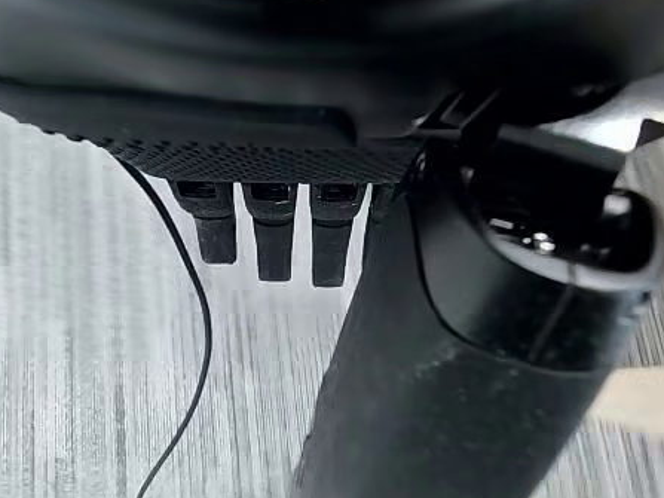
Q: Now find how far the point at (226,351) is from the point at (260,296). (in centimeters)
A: Around 8.2 centimeters
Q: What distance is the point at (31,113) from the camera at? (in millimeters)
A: Around 61 millimeters
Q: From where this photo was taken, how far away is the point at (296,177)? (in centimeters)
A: Around 8.8 centimeters
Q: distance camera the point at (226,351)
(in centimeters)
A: Around 56.2 centimeters
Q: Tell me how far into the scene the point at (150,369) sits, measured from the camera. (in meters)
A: Around 0.554 meters
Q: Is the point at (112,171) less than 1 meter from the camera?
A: Yes
